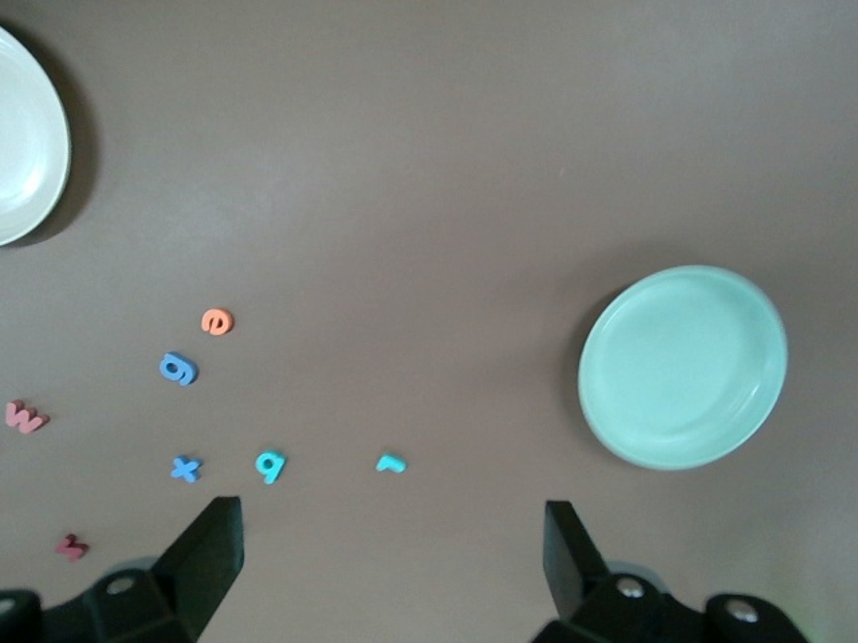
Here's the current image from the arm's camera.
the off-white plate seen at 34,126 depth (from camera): 448 millimetres.
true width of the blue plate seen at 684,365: 195 millimetres.
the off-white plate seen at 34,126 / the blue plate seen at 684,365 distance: 636 millimetres.
